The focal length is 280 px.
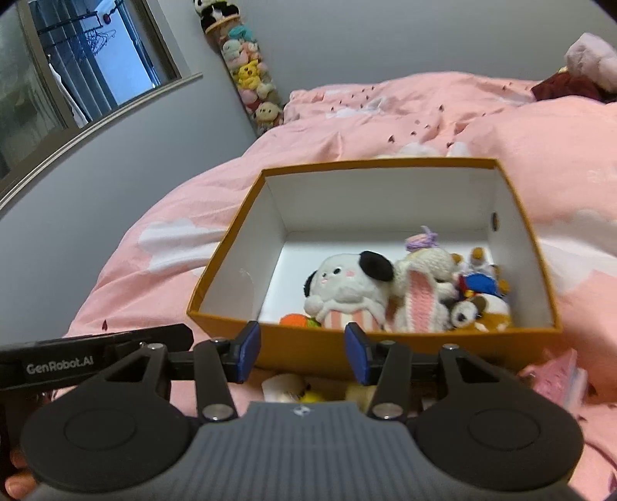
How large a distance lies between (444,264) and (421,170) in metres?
0.12

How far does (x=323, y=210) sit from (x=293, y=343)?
216mm

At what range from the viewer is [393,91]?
2.190 ft

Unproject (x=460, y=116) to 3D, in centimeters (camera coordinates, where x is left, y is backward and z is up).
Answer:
(-31.4, -46.8, 28.7)

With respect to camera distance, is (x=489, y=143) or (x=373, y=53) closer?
(x=489, y=143)

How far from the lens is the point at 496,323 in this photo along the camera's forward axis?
0.20m

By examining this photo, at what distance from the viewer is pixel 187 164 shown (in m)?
1.48

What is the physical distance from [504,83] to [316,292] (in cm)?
82.0

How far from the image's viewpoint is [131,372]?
0.229 ft

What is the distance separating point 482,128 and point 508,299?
0.27 metres

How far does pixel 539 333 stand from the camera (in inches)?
5.52

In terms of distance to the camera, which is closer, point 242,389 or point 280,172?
point 242,389

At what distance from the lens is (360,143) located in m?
0.43

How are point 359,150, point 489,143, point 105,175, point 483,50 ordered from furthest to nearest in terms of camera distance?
point 483,50 → point 105,175 → point 359,150 → point 489,143

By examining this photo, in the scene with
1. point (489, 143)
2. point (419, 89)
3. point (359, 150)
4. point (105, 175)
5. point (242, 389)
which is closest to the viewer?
point (242, 389)

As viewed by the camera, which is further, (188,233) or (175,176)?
(175,176)

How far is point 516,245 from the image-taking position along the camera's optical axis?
0.23m

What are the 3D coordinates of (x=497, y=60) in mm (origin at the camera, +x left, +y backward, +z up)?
(-1225, -1191, 1262)

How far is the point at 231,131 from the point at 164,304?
5.860ft

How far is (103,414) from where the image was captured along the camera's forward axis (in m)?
0.04

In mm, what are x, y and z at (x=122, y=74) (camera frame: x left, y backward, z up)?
(1708, -1895, 1743)

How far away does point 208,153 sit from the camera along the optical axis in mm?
1619

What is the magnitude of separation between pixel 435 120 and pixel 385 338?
0.47 metres
